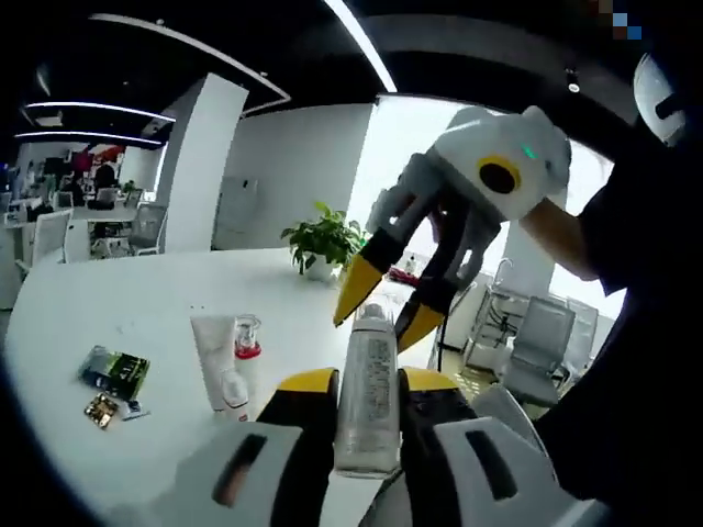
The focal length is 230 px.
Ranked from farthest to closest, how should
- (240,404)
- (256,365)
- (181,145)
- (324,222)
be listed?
(181,145) → (324,222) → (256,365) → (240,404)

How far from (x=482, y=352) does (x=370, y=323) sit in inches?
86.62

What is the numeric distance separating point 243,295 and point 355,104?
2.826 m

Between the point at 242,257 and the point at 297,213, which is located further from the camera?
the point at 297,213

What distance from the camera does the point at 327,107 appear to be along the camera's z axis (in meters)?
2.630

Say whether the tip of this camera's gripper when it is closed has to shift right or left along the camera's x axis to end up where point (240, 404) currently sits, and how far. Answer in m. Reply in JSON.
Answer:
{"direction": "left", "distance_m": 0.140}

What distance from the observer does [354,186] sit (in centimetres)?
257.5

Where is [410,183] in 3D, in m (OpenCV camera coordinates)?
(0.037, -0.054, 0.147)

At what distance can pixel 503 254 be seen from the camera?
1982 mm

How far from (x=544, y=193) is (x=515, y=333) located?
2.272m

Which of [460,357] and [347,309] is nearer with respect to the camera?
[347,309]

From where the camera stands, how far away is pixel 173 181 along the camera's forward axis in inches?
75.83

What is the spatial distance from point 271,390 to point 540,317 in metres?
1.743

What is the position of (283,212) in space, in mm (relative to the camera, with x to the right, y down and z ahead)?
(-956, -680, 2933)

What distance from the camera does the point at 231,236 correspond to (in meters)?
3.299

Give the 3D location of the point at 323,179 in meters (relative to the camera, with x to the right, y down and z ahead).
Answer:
(-0.398, -1.034, 2.706)

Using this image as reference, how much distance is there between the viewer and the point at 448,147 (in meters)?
0.116

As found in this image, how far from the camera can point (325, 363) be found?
1.599 ft

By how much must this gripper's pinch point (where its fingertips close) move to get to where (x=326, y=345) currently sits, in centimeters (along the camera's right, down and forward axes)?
(-7.2, 15.8, 44.0)

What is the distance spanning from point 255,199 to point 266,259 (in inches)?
88.69

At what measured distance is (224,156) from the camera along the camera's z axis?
8.079ft

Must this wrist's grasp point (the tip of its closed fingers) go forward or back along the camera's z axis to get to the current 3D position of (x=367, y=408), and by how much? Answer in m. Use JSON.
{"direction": "back", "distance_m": 0.040}

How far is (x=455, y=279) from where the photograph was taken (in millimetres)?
150

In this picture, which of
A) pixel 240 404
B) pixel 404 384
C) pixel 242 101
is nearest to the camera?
pixel 404 384

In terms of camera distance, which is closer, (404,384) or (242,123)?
(404,384)

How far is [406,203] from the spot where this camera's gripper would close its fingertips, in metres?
0.100

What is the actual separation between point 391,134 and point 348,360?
280.2 cm
